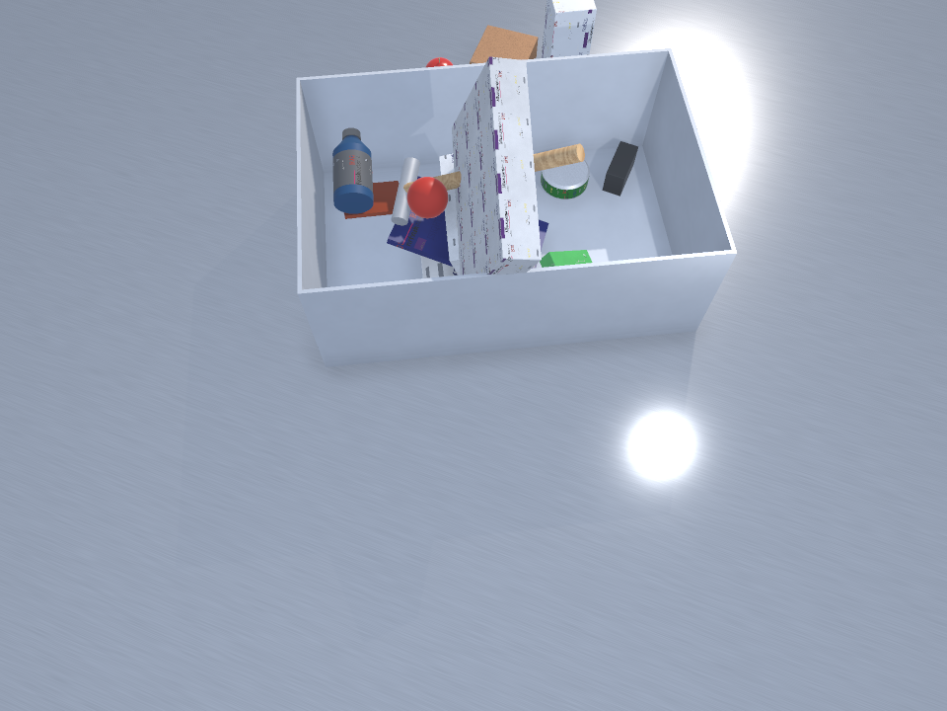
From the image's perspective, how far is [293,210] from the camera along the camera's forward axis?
136.7cm

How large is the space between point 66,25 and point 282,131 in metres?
0.557

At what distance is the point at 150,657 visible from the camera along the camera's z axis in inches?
40.49

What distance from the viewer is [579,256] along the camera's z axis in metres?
1.262

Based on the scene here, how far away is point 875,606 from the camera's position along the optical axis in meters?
1.058

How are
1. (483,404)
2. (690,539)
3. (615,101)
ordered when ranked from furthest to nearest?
1. (615,101)
2. (483,404)
3. (690,539)

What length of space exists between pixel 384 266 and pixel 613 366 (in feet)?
1.372

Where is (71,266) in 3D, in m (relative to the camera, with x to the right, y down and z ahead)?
(-0.684, -0.152, 1.314)

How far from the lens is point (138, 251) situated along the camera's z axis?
132.8 centimetres

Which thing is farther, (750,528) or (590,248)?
(590,248)

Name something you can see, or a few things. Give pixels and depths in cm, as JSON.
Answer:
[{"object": "box", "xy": [496, 174], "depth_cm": 100.0}, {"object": "bottle", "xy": [352, 174], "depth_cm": 119.8}]

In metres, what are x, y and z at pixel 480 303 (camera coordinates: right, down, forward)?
(0.011, -0.074, 1.105)

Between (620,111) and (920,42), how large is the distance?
71.1cm

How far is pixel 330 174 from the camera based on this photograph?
140.2 centimetres

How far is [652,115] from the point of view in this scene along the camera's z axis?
135.4 cm

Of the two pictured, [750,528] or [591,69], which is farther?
[591,69]

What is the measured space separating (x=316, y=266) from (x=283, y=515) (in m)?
0.377

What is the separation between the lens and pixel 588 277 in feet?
3.527
